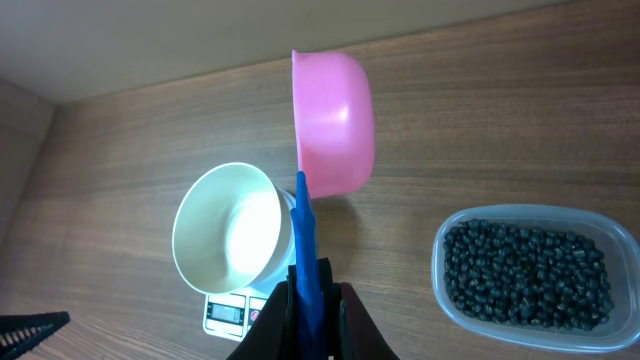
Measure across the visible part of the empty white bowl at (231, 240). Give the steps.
Real size ≈ 16.5 cm
Edge pixels: (232, 292), (234, 162)
Size in the image = √((234 − 232)² + (292 − 162)²) = 130 px
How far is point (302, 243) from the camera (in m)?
0.086
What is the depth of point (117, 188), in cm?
68.4
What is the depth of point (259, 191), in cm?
46.1
